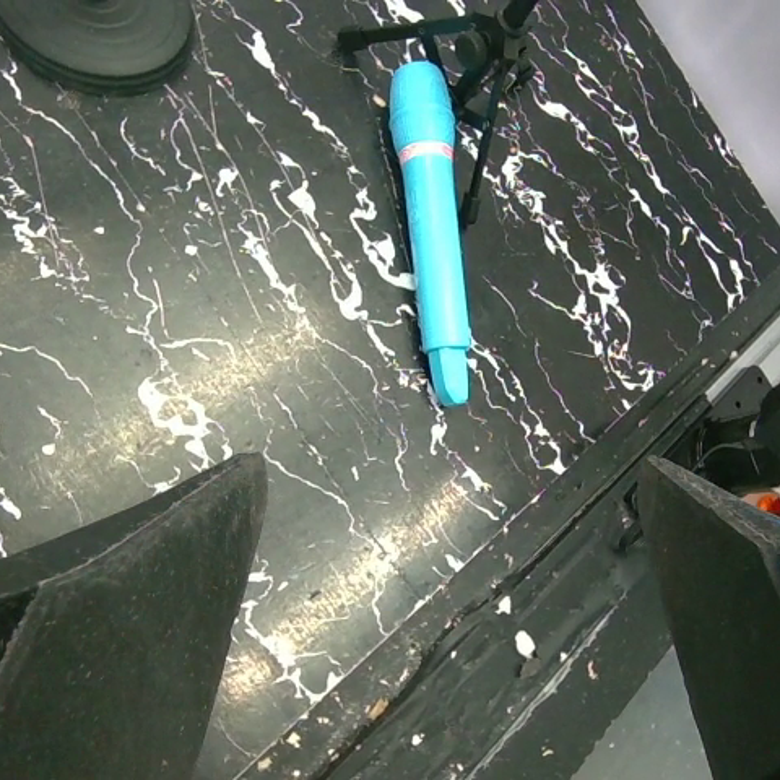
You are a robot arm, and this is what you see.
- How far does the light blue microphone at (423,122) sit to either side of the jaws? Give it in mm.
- I'd say 23 mm left.
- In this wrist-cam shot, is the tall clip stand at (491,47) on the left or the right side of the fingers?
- For the tall clip stand at (491,47), it's right.
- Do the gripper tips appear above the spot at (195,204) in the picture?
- No.
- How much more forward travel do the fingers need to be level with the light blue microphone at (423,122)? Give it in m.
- 0.330 m from the fingertips.
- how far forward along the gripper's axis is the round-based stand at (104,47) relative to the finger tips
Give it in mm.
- I'd say 308 mm.
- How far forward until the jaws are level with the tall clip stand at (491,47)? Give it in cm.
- 34.8 cm from the fingertips.
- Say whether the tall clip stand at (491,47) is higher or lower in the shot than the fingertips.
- In the shot, the tall clip stand at (491,47) appears higher than the fingertips.
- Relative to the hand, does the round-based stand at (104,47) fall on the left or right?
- From what I can see, left.
